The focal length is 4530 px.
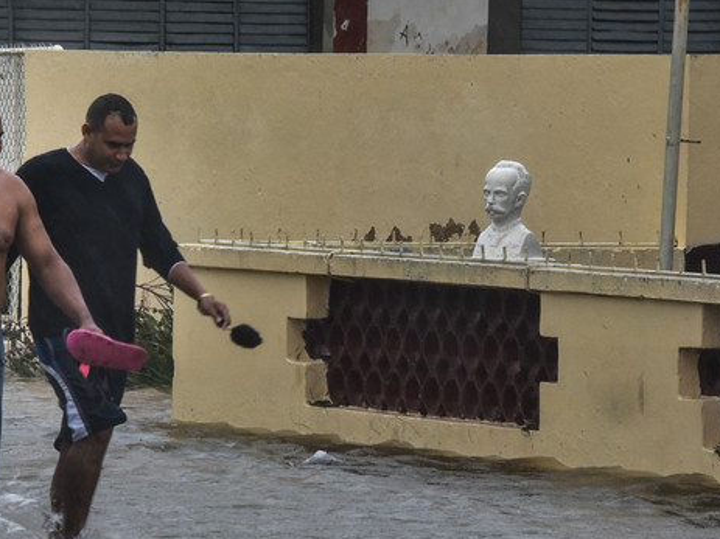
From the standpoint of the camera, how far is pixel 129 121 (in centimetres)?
1710

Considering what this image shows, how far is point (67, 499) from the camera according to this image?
17.0 metres

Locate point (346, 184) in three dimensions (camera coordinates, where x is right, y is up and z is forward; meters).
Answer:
(-0.10, 0.64, 33.72)

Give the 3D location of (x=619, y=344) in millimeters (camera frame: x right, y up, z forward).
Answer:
(1246, -358, 21772)

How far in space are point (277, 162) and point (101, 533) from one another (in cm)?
1576

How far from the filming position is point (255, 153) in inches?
1322

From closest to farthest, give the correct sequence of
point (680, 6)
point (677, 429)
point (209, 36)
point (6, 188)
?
point (6, 188) < point (677, 429) < point (680, 6) < point (209, 36)

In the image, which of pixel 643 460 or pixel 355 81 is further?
pixel 355 81

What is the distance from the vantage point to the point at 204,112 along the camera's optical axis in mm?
33522

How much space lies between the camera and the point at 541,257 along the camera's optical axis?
24723mm

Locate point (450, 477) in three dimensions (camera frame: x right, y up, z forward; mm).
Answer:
(435, -1005, 21881)

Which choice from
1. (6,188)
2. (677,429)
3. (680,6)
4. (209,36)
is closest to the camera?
(6,188)

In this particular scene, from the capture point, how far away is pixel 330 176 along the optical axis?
111 feet

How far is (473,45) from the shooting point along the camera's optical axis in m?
48.5

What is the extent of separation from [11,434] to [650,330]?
4.64 m

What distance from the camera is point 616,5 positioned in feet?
162

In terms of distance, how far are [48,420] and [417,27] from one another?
22.6m

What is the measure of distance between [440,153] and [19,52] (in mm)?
3278

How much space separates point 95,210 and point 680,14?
15.6 m

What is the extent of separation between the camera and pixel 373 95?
33699 mm

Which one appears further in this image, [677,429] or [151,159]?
[151,159]

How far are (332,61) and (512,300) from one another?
1086cm

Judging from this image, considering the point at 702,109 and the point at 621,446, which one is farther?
the point at 702,109
